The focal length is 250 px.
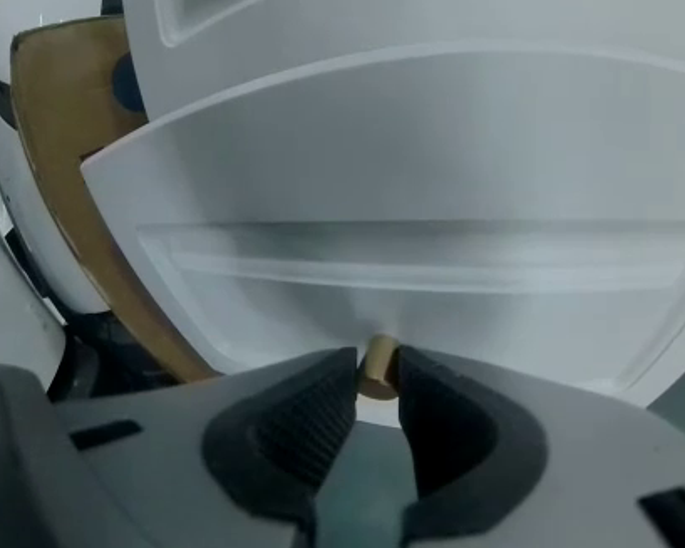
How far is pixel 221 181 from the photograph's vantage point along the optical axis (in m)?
0.103

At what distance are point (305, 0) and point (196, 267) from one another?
158 mm

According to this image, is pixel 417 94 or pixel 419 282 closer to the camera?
pixel 417 94

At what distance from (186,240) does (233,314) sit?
53mm

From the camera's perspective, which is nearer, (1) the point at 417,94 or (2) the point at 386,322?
(1) the point at 417,94

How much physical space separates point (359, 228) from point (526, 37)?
0.368 ft

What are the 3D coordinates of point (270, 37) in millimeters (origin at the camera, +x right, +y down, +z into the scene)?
(-42, -119, 96)

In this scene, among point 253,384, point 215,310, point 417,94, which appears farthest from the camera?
point 215,310

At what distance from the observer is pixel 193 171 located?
0.344 ft

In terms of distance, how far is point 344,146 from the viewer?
0.075m

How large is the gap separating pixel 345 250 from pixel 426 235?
0.111ft

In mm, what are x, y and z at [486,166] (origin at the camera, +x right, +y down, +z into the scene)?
(42, -30, 62)

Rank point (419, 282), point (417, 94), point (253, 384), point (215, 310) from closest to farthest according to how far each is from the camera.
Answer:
point (417, 94) < point (253, 384) < point (419, 282) < point (215, 310)

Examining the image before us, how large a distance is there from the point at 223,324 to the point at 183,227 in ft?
0.237

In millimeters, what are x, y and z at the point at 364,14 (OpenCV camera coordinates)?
(6, -115, 77)

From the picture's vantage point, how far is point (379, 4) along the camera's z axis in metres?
0.072

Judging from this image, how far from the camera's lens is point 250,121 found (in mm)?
81

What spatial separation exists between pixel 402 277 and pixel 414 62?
77 millimetres

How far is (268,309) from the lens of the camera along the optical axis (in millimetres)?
144

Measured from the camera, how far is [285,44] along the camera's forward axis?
0.096 m

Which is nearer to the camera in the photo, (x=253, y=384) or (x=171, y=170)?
(x=253, y=384)

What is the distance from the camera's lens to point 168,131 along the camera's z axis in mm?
97

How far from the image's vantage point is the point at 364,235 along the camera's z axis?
0.321 ft
